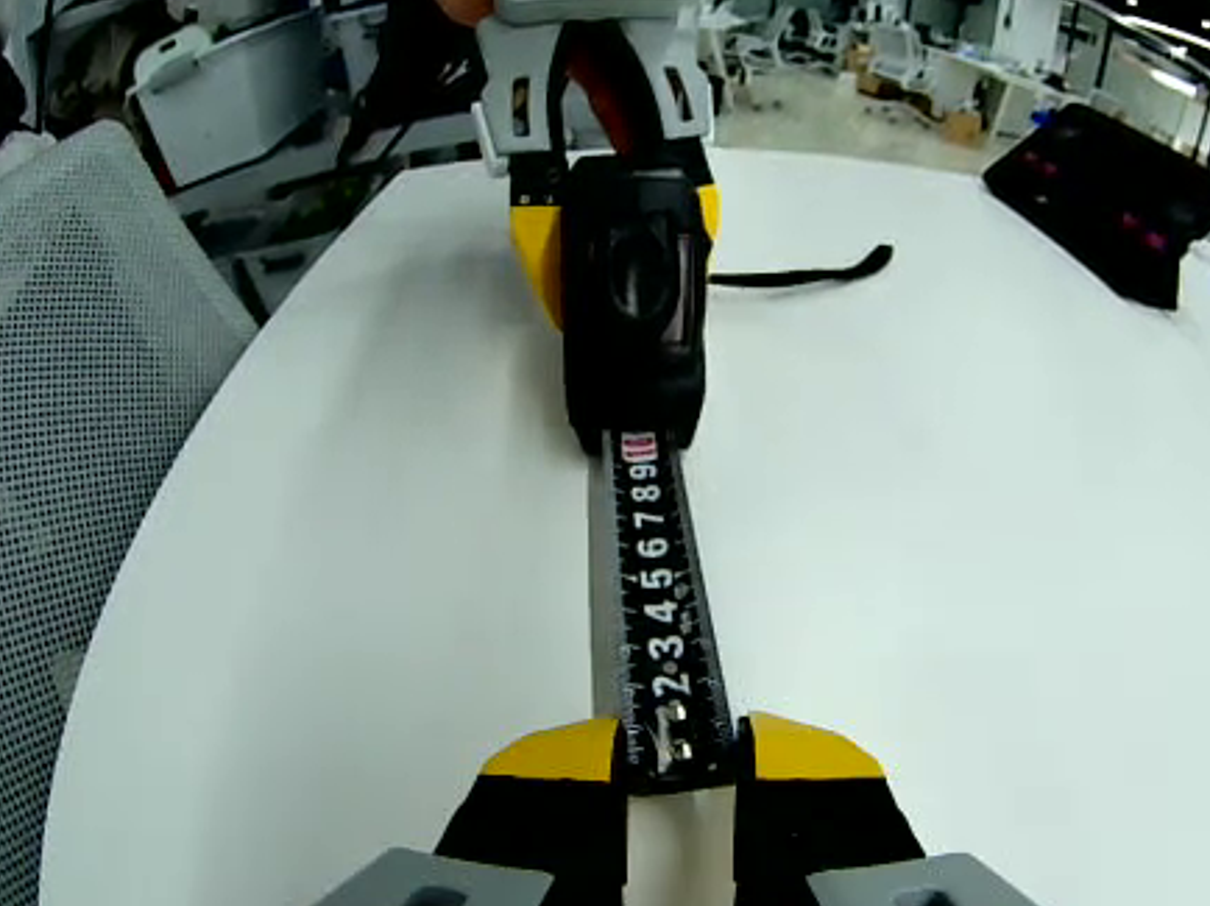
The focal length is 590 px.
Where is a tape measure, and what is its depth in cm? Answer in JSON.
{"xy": [673, 712], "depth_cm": 11.5}
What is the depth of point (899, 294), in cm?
29.7
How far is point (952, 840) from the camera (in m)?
0.107
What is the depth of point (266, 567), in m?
0.152
